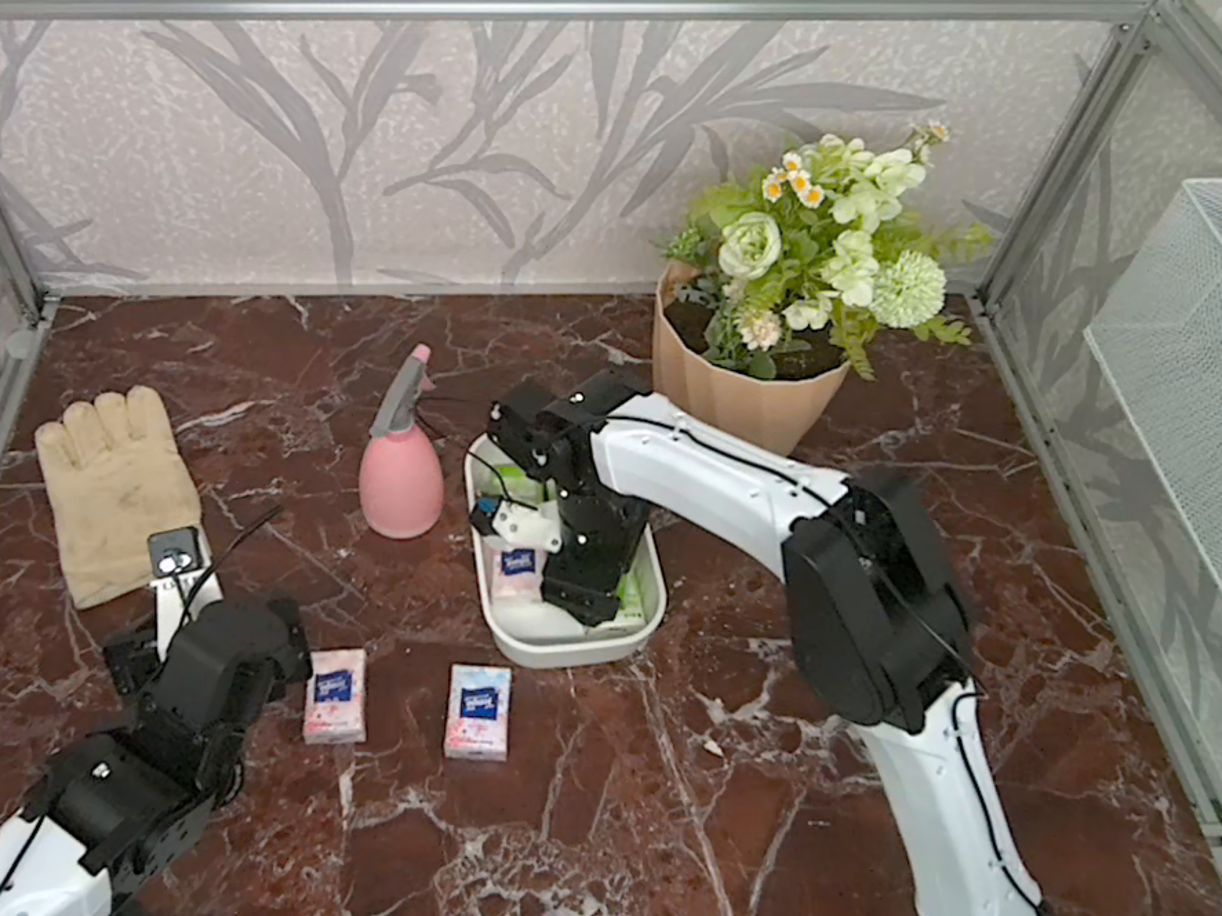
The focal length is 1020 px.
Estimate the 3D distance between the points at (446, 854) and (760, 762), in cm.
28.0
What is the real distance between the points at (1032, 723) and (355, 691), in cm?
59.8
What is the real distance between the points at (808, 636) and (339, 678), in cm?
44.8
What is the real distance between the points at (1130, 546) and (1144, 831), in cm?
31.3
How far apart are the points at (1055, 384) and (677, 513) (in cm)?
72.7
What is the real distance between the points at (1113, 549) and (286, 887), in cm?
88.6
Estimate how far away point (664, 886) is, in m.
0.811
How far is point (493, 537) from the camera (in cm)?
90.7
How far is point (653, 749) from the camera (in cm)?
88.1
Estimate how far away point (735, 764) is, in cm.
87.3
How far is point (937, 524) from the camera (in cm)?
102.5
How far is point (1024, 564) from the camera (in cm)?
99.9
